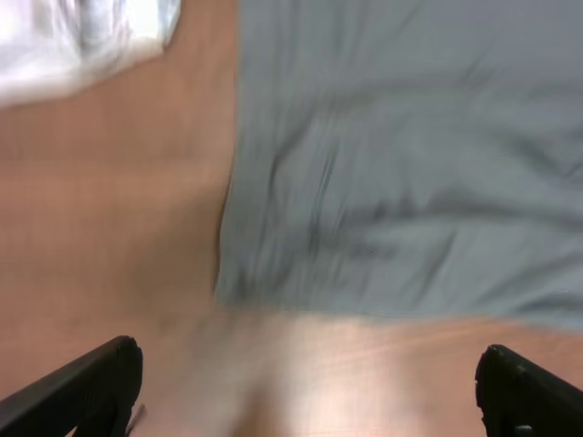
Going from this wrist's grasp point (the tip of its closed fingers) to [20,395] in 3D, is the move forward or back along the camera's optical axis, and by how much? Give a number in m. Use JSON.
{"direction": "back", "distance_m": 0.030}

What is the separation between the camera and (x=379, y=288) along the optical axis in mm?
427

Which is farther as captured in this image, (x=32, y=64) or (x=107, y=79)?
(x=107, y=79)

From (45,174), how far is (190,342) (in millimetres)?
229

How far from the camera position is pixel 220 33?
410 mm

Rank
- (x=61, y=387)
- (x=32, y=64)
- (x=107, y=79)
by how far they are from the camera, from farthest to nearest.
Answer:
(x=107, y=79), (x=32, y=64), (x=61, y=387)

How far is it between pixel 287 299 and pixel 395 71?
27.0cm

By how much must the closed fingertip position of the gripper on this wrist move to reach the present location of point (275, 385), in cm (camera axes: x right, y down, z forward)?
(-2.2, 14.8, 33.5)

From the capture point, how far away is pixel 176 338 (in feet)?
1.396

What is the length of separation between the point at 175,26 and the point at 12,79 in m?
0.161

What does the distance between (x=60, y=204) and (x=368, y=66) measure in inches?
13.83

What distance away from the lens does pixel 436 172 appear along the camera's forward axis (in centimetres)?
42.2

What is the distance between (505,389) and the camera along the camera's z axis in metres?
0.080

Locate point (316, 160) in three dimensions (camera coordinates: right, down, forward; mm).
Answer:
(27, -61, 418)

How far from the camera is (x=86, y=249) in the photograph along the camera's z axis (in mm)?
419

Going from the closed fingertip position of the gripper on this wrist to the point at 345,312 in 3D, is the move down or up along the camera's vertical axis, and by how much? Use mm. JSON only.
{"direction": "down", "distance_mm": 69}

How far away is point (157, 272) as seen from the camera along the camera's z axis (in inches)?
16.58

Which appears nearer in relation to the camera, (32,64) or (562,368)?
(32,64)

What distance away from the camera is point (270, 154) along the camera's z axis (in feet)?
1.369

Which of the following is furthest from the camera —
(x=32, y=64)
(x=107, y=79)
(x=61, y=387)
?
(x=107, y=79)

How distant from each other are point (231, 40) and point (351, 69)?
12.8 centimetres

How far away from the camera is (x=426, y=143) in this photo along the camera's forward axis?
1.377ft

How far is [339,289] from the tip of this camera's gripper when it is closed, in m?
0.337

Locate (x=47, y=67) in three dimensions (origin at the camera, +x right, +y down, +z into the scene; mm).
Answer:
(-227, -141, 378)

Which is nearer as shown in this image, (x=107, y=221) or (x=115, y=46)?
(x=115, y=46)

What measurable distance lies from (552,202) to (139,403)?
0.505 meters

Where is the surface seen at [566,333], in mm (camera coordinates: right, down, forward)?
(317, 132, 433)
